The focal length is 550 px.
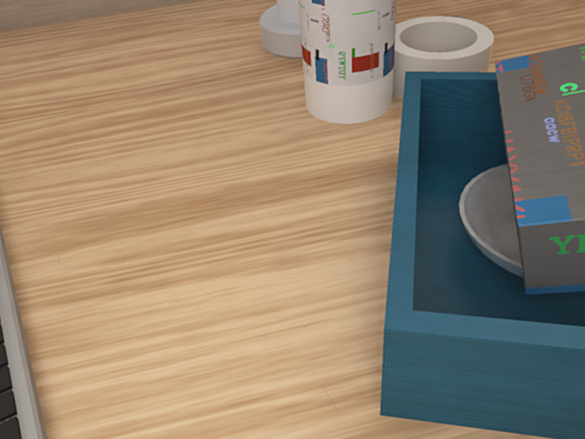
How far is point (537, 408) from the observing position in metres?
0.270

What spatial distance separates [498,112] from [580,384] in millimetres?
248

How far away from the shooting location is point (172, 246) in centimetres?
41.9

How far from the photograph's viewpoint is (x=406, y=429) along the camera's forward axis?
0.964ft

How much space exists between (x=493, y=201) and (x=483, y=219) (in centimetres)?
1.9

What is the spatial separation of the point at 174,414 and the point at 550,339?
201 mm

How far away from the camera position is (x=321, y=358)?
33.2 cm

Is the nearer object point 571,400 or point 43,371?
point 571,400

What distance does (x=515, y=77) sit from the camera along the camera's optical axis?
36.4 cm

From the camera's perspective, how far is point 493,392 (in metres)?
0.269

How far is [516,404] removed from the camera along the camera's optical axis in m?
0.271

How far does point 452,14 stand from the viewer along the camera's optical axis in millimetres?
718

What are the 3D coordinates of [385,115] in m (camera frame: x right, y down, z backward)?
(0.090, -0.102, -0.540)

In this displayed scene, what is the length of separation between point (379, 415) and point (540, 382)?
0.086 meters

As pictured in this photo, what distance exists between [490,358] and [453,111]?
0.248 m

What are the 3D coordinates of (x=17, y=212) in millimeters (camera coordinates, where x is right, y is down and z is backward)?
(-233, -6, -467)

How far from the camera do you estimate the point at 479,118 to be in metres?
0.445

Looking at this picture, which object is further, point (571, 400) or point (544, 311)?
point (544, 311)

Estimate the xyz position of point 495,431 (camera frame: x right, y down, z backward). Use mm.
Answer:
(106, 111, -290)

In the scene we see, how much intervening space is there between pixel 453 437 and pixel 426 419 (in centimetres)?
1.6
